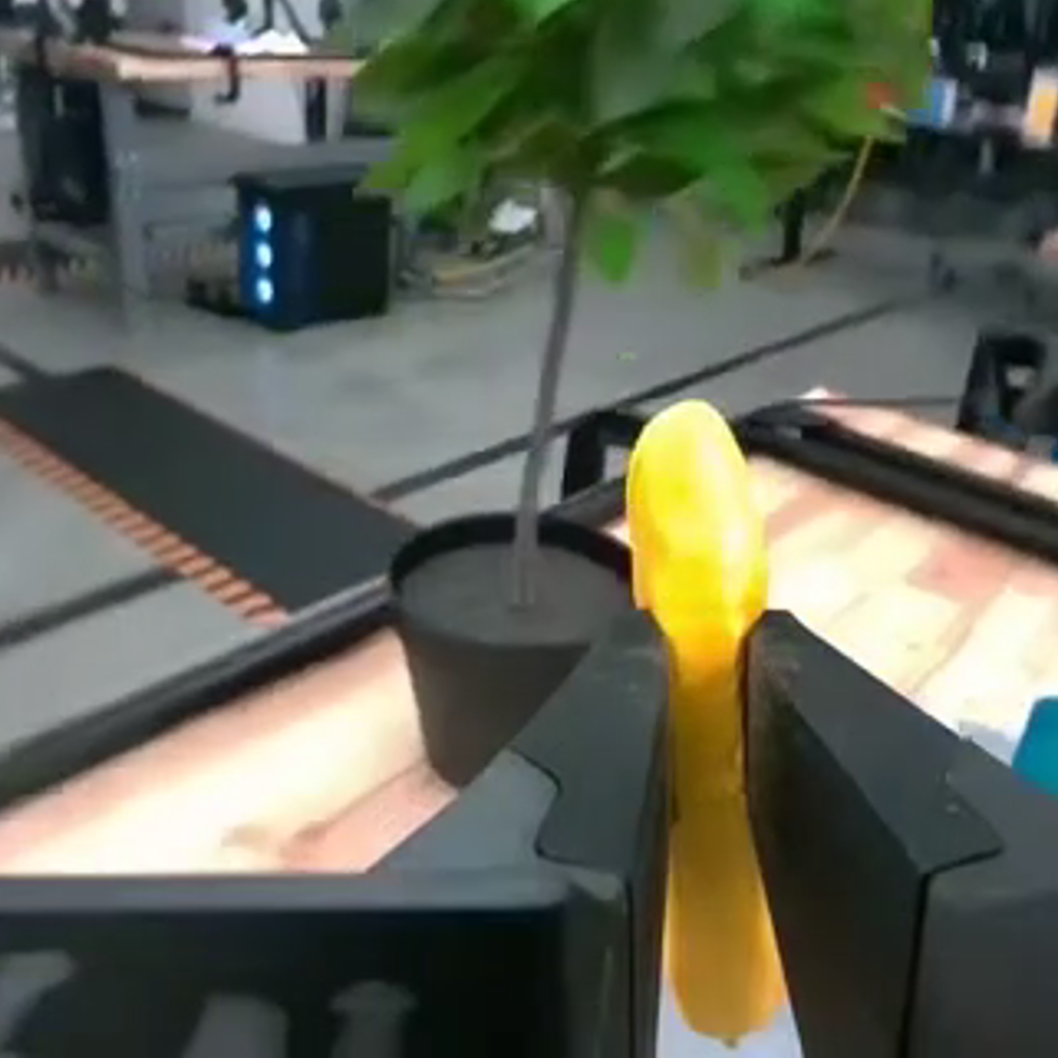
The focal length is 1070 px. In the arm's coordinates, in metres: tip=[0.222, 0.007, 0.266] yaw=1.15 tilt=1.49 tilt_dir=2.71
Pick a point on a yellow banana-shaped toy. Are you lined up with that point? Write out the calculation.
Yellow banana-shaped toy: at (697, 667)
Going straight down, the gripper lands at: (699, 661)
Gap right in the picture ≈ -0.001 m
Gap up in the picture ≈ -0.008 m
Picture right, in the arm's axes = (cos(yaw), sin(yaw)) = (cos(1.15), sin(1.15)) = (0.408, 0.913)
Picture up, in the arm's axes = (-sin(yaw), cos(yaw)) = (-0.913, 0.408)
Move = gap right × picture right + gap up × picture up = -0.001 × (0.408, 0.913) + (-0.008) × (-0.913, 0.408) = (0.007, -0.004) m
New position = tip + move = (0.222, 0.007) + (0.007, -0.004) = (0.229, 0.003) m
Length of the move = √(0.007² + (-0.004)²) = 0.008 m
Lined up (within 0.02 m)? 0.008 < 0.02, so yes
